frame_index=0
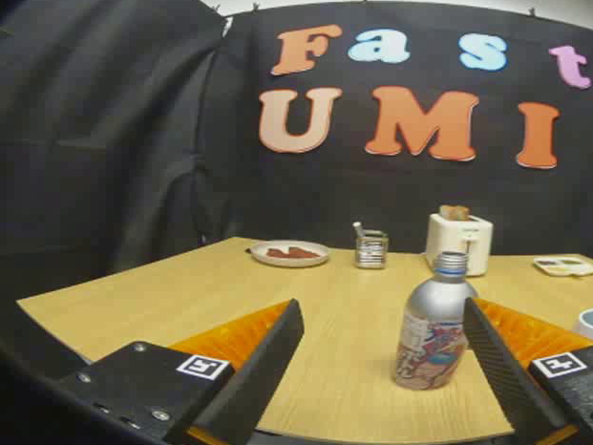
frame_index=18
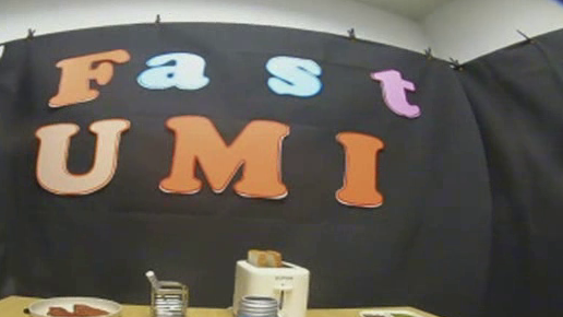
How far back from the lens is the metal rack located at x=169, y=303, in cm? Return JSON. {"result_cm": 58.1}
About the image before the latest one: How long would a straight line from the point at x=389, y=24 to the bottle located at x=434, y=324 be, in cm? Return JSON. {"result_cm": 101.9}
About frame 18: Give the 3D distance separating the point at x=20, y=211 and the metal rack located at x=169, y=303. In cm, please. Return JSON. {"result_cm": 55.0}
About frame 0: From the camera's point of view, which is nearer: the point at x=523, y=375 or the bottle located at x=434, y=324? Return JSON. {"result": "point at x=523, y=375"}
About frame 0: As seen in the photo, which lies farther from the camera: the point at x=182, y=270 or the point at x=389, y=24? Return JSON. {"result": "point at x=389, y=24"}
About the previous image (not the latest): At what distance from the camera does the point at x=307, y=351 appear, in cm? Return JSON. {"result_cm": 35.9}
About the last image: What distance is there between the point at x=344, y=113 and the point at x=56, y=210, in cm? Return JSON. {"result_cm": 82.3}
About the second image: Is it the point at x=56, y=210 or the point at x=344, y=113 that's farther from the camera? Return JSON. {"result": "point at x=344, y=113"}
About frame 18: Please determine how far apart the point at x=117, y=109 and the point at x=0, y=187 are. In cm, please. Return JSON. {"result_cm": 41.3}
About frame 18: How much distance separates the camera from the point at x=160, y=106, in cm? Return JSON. {"result_cm": 90.6}
